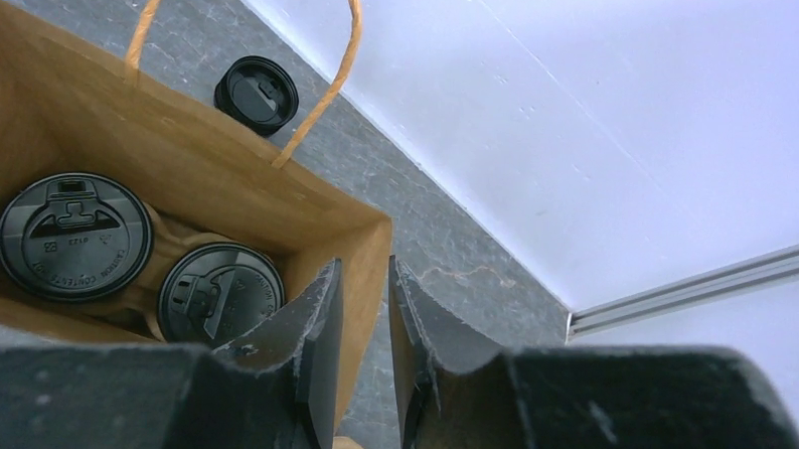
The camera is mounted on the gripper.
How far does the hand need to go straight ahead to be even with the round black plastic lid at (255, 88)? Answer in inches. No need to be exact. About 15 inches.
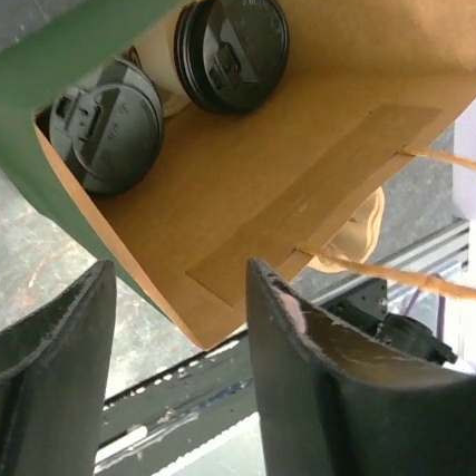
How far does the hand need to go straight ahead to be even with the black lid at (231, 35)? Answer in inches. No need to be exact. About 8 inches.
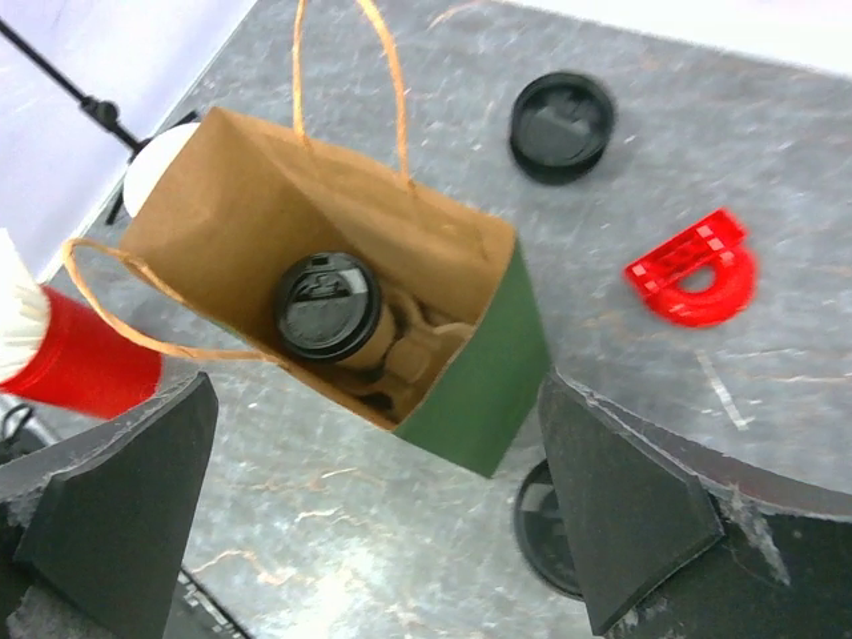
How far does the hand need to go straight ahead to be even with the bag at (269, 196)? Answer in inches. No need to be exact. About 10 inches.
